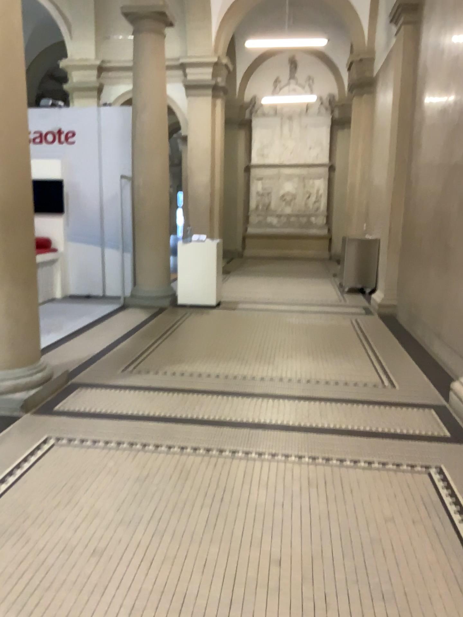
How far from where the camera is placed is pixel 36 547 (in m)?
2.24

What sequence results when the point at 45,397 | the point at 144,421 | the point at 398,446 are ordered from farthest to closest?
the point at 45,397, the point at 144,421, the point at 398,446

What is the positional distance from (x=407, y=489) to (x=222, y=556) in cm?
112

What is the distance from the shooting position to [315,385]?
14.3 feet

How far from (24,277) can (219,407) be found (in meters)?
1.73

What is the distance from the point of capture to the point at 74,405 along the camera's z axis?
3867 millimetres

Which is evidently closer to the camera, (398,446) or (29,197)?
(398,446)

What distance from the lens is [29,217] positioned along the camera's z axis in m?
3.77

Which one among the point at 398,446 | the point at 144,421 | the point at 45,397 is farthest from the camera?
the point at 45,397

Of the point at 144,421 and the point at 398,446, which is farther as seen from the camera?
the point at 144,421

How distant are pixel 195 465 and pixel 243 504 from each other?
474 millimetres

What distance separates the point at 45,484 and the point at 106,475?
314mm

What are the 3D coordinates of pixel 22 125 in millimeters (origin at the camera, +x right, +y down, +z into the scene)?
(-1490, -1259, 3695)

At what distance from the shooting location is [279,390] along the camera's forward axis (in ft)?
14.1

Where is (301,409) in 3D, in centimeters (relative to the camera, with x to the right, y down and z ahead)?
(53, 81, 388)

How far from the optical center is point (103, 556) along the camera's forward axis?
2186 mm

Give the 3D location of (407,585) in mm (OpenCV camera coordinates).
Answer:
(701, 1125, 2051)

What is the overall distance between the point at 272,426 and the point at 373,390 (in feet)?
3.70

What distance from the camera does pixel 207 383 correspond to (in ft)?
14.5

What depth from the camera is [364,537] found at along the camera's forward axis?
235 centimetres

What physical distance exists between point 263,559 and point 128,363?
2.95m

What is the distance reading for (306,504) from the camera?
2.62 m
